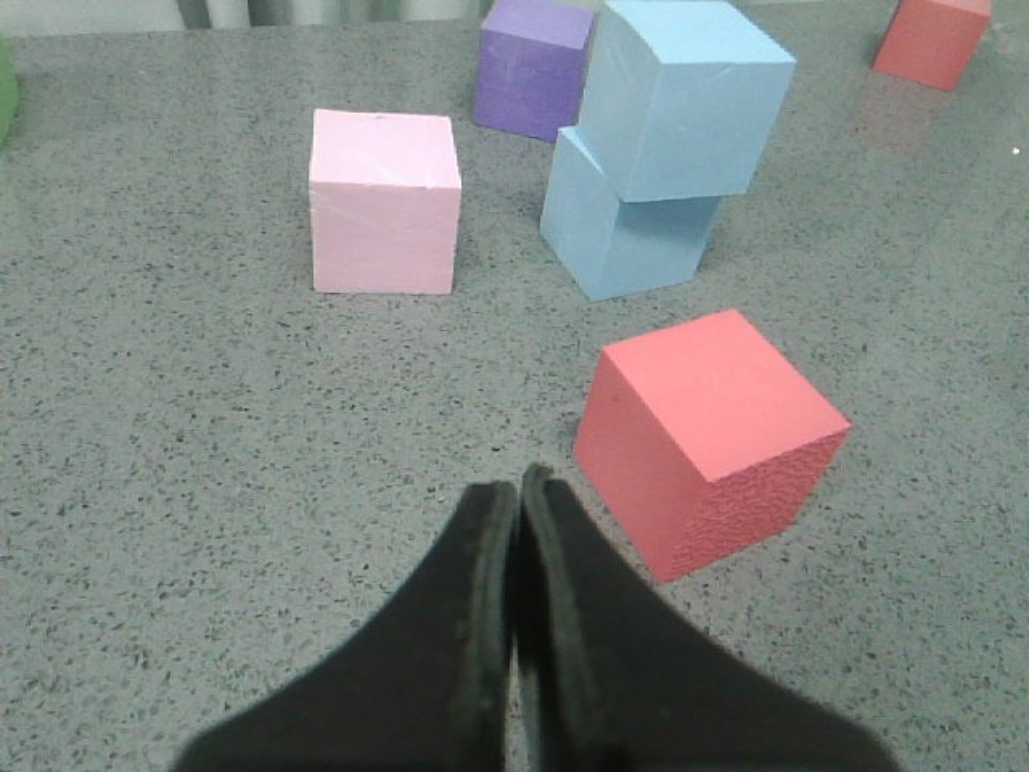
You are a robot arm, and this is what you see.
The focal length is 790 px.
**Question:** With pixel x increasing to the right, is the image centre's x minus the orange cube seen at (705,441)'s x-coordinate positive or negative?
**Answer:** negative

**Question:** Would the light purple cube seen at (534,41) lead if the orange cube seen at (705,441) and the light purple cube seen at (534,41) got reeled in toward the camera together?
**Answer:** no

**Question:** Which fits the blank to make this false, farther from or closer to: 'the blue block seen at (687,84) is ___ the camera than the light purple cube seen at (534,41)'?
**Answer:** farther from

